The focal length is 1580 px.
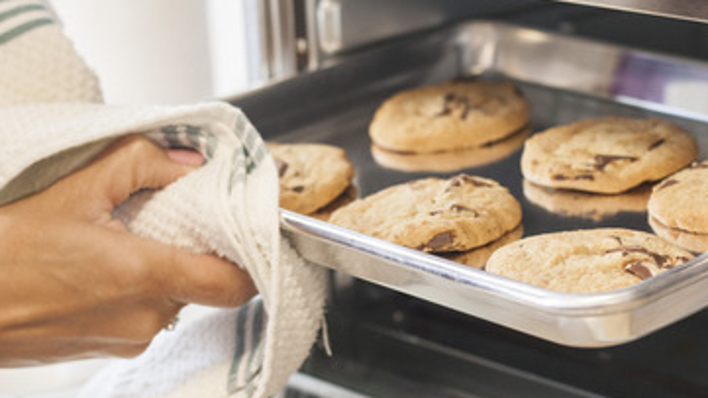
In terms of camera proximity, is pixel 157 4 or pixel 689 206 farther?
pixel 157 4

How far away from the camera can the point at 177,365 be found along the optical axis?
852 millimetres

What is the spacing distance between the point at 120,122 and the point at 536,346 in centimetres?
32

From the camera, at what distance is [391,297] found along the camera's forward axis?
103cm

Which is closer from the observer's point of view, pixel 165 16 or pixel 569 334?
pixel 569 334

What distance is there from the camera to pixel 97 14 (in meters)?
1.29

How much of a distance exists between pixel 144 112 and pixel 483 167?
0.25 meters

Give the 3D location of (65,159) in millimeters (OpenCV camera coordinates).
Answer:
(-143, -19, 799)

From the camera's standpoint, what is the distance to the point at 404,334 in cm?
100

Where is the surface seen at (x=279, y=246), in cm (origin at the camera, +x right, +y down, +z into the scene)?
(-4, 2, 77)

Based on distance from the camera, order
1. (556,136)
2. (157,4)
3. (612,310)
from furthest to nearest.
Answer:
(157,4), (556,136), (612,310)

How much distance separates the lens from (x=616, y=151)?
0.90 meters

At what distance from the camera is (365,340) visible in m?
0.98

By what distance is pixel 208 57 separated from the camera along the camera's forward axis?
4.47 feet

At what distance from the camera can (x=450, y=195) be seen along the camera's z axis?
2.81 ft

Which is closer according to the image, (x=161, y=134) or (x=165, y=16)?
(x=161, y=134)

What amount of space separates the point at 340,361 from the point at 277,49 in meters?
0.20

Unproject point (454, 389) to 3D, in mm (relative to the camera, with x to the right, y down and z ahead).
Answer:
(59, 112, 926)

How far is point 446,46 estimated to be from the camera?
1.10 meters

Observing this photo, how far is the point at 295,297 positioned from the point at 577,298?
20cm

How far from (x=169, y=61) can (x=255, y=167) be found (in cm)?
55

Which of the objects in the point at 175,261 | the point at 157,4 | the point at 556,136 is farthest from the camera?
the point at 157,4

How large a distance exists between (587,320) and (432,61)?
49cm
